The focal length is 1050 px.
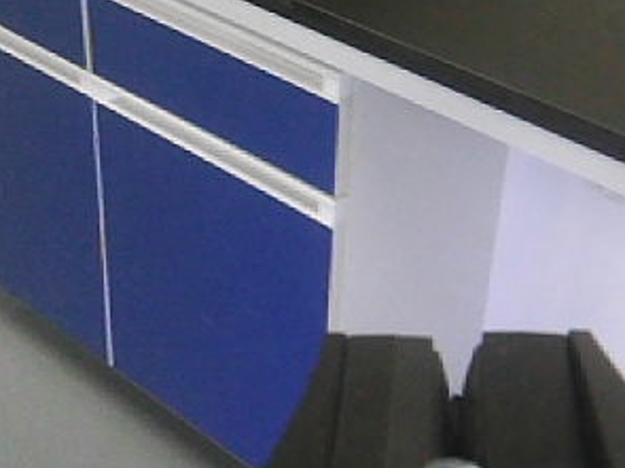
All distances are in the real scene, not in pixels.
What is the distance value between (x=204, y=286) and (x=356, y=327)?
0.226m

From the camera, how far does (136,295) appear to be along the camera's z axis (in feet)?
4.741

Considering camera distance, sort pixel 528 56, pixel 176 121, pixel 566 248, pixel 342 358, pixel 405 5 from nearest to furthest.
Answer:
pixel 342 358 → pixel 528 56 → pixel 405 5 → pixel 176 121 → pixel 566 248

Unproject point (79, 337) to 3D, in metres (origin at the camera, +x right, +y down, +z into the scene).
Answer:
(-0.334, 0.148, 1.613)

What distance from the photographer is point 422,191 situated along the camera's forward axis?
1.196 metres

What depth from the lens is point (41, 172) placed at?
58.41 inches

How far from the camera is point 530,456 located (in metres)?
0.099

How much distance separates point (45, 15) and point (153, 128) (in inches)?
8.21

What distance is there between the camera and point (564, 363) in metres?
0.114

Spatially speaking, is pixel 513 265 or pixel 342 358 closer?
pixel 342 358

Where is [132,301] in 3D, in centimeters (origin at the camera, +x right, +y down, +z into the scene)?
(-23.7, 8.8, 146.2)

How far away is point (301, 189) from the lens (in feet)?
3.642

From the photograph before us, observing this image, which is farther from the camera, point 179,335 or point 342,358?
point 179,335

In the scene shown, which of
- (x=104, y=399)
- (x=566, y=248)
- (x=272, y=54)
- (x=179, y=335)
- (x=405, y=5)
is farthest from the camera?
(x=104, y=399)

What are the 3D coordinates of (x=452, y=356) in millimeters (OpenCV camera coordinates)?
(190, 168, 1431)

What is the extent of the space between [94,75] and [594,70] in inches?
25.83

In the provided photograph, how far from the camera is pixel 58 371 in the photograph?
5.541 ft

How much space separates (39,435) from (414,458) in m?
1.555

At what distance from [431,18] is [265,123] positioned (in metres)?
0.238

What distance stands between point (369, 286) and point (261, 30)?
338 millimetres

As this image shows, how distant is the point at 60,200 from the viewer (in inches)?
58.17

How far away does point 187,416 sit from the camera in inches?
58.45

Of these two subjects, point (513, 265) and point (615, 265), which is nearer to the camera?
point (615, 265)
